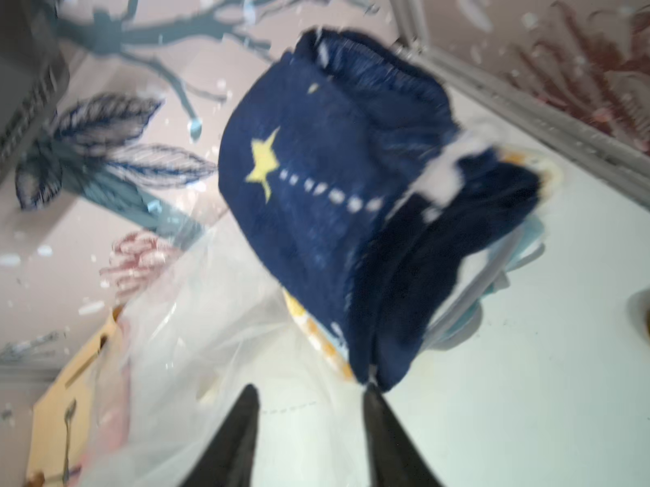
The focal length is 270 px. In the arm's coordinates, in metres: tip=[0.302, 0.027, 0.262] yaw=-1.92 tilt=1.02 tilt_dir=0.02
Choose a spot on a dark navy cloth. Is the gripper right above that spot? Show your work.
Dark navy cloth: pixel (340, 124)
Where the gripper would land: (426, 391)
Offset right in the image ~ -0.005 m
Offset up in the image ~ 0.186 m
Image right, in the arm's axes = (cos(yaw), sin(yaw)) = (cos(-1.92), sin(-1.92)) = (-0.342, -0.940)
Image up, in the arm's axes = (-sin(yaw), cos(yaw)) = (0.940, -0.342)
Move = offset right * image right + offset up * image up = -0.005 * (-0.342, -0.940) + 0.186 * (0.940, -0.342) = (0.177, -0.059) m
New position = tip + move = (0.302, 0.027) + (0.177, -0.059) = (0.479, -0.032) m
Length of the move = sqrt(0.177**2 + (-0.059)**2) = 0.187 m
Lined up (within 0.02 m)? 0.187 >= 0.02, so no
